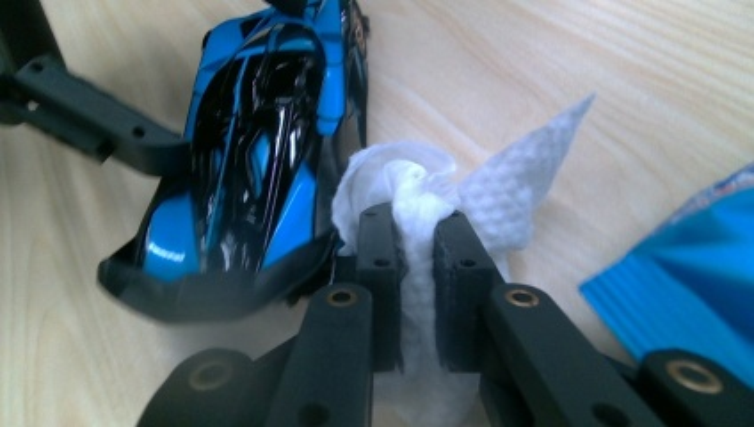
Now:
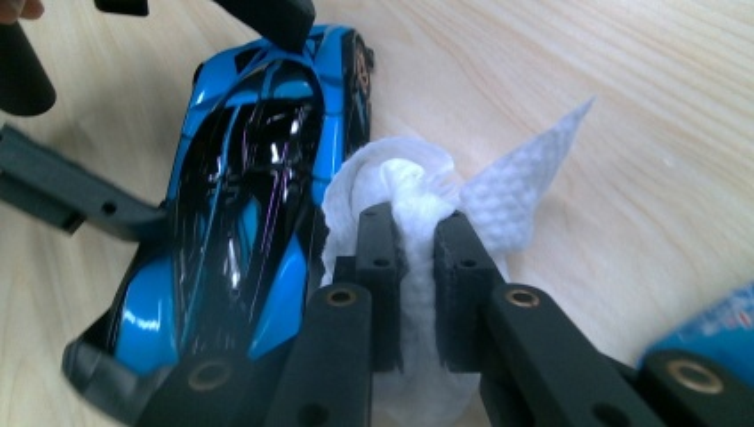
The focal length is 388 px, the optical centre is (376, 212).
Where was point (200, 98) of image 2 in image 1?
[208, 60]
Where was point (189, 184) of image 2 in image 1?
[203, 127]
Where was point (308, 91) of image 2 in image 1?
[310, 47]
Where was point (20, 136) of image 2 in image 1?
[59, 67]
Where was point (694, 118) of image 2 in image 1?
[662, 60]
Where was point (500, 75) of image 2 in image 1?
[486, 35]
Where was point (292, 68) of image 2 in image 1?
[294, 29]
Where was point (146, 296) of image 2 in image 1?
[167, 223]
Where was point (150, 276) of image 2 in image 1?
[172, 206]
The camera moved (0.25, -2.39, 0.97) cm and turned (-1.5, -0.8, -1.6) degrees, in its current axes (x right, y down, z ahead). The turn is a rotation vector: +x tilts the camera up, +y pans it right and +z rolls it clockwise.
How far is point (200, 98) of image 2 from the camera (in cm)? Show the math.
Same point in image 1: (208, 60)
Lens distortion: small
Corrected for the turn = (208, 60) rotated by (1.5, 0.8, 1.6) degrees = (217, 44)
Disparity in y = 44 - 98 = -54 px
Pixels from centre = 44 - 212 = -168 px
Depth = (focal length × move down - pixels from centre × move ahead) / disparity = (388 × (-2.39) - (-168) × 0.97) / (-54) = (-927.32 - (-162.96)) / (-54) = -764.36 / (-54) = 14.2 cm
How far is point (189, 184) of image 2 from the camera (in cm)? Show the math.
Same point in image 1: (203, 127)
Lens distortion: small
Corrected for the turn = (203, 127) rotated by (1.5, 0.8, 1.6) degrees = (211, 112)
Disparity in y = 112 - 184 = -72 px
Pixels from centre = 112 - 212 = -100 px
Depth = (focal length × move down - pixels from centre × move ahead) / disparity = (388 × (-2.39) - (-100) × 0.97) / (-72) = (-927.32 - (-97)) / (-72) = -830.32 / (-72) = 11.5 cm
